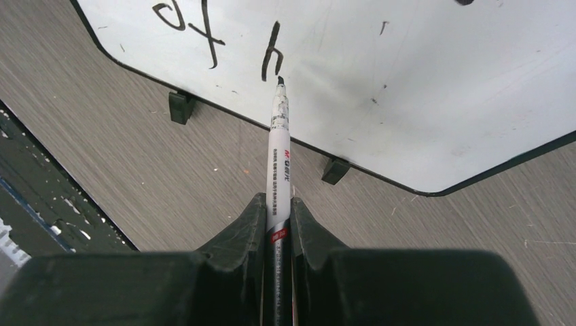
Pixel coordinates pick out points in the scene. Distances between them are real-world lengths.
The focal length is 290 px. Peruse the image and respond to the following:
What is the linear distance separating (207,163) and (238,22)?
0.504 ft

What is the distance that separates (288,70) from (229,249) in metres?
0.12

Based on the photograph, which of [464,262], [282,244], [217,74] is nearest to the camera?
[464,262]

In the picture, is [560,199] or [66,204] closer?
[560,199]

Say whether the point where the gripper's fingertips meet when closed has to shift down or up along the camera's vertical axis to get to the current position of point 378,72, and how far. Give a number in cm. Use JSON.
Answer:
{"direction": "up", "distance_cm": 6.7}

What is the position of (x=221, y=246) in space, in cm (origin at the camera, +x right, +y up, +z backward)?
(-1.8, -2.3, -8.3)

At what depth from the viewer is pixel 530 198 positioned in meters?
0.26

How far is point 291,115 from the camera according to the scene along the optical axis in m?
0.21

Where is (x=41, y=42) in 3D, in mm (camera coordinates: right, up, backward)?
(-224, 115, -268)

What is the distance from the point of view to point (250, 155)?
276mm

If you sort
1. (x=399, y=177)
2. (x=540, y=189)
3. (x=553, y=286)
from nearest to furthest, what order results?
(x=399, y=177), (x=540, y=189), (x=553, y=286)

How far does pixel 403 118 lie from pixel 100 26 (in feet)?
0.71

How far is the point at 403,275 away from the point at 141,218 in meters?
0.32

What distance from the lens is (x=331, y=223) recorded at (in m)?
0.28

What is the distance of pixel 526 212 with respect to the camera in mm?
262

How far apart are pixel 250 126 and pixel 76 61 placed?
0.17m

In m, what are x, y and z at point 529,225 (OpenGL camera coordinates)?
(0.224, -0.054, -0.265)

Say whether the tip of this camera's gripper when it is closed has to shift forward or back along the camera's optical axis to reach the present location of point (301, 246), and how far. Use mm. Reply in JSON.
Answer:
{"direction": "back", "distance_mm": 66}

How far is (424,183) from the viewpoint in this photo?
22.3 centimetres

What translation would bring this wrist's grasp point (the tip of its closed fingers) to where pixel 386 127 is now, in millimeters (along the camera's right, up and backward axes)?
(68, 43, -36)

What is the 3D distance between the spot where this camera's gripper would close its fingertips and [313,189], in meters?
0.13

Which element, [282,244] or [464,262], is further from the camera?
[282,244]

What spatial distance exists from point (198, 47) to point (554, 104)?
0.19 metres

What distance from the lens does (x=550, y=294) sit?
0.28 metres

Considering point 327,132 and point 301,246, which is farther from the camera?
point 327,132

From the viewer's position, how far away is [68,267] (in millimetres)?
33

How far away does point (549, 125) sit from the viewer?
5.52 inches
